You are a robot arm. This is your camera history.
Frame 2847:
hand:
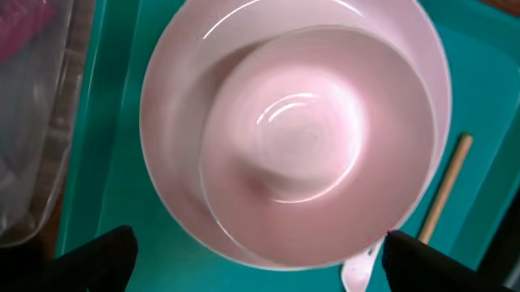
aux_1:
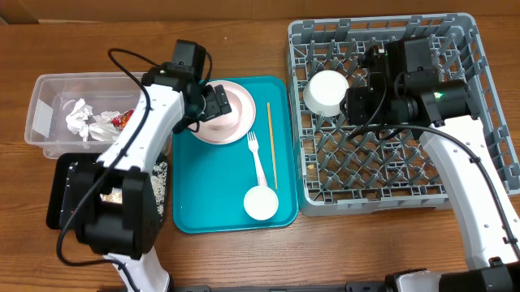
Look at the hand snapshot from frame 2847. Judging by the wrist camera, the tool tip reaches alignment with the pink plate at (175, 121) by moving up.
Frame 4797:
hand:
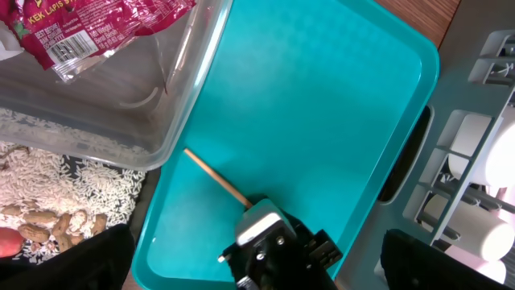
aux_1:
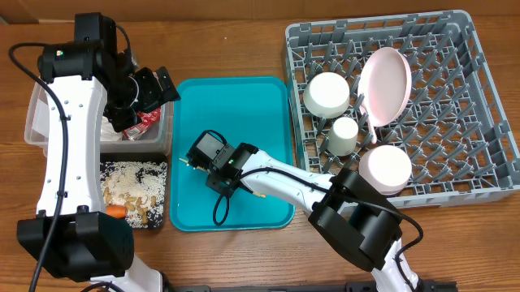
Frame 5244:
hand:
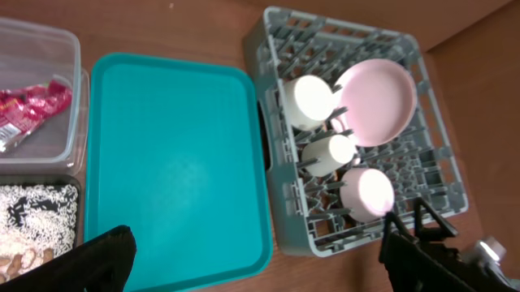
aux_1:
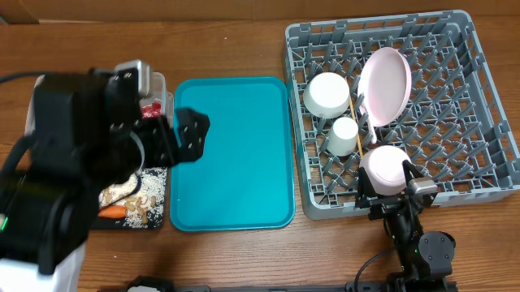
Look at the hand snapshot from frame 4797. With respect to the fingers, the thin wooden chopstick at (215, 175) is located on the left.
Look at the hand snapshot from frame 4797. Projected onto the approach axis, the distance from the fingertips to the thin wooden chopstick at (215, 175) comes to nineteen centimetres.
